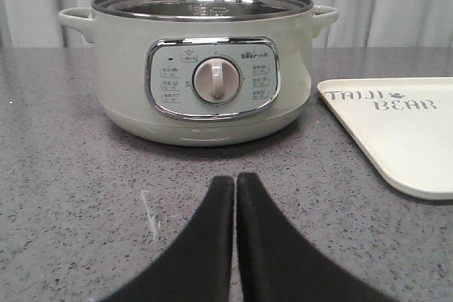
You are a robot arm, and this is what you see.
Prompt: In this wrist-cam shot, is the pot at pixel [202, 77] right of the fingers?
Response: no

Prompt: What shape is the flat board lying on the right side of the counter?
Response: It looks like a rectangle with rounded corners, though part of it is out of view.

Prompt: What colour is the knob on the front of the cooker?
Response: The knob is a light silvery grey.

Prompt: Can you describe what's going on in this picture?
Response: A cream-coloured electric cooker with a dial on its front sits on a speckled grey countertop. To its right lies a pale flat board with dark lettering, and a dark gripper reaches in from the bottom of the view.

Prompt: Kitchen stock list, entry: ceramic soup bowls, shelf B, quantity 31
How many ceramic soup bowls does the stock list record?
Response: 31 bowls.

